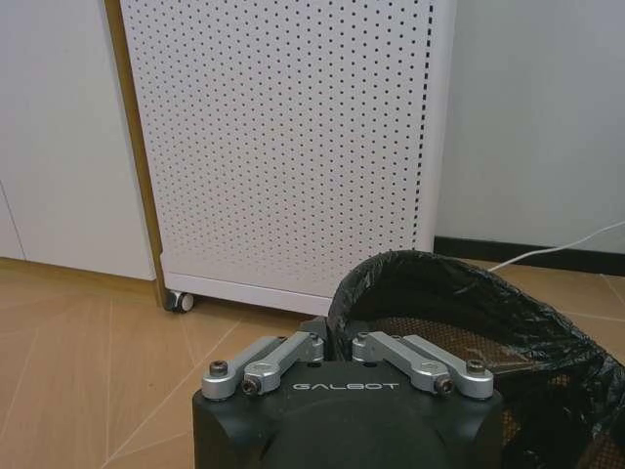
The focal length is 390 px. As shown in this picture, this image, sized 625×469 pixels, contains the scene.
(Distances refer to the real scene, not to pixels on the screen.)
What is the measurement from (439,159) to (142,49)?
53.9 cm

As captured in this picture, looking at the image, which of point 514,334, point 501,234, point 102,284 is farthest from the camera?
point 501,234

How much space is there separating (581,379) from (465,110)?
855 mm

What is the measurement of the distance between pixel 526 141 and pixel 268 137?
68.1cm

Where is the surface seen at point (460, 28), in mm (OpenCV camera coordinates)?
(345, -502, 903)

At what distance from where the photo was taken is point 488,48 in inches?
35.58

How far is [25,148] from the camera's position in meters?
0.821

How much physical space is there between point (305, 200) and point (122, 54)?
0.421 m

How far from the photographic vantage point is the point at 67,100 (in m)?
0.740

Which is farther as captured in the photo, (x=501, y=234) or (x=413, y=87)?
(x=501, y=234)

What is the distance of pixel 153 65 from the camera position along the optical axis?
2.182ft

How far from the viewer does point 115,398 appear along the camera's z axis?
617 millimetres

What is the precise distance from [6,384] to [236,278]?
425 millimetres

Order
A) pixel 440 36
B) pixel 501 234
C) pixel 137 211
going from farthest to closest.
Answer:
pixel 501 234, pixel 137 211, pixel 440 36

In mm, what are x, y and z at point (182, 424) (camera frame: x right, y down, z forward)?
(-197, 272, 568)

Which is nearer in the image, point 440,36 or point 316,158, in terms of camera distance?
point 440,36

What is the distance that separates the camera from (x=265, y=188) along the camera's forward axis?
2.222 ft

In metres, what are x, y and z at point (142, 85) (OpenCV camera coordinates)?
(-0.310, -0.279, 0.686)

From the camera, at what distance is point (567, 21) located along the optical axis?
2.754ft

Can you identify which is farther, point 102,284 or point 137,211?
point 102,284

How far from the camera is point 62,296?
3.064 feet

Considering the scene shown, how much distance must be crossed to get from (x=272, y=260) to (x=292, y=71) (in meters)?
0.330

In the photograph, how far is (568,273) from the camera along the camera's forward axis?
1.002 m
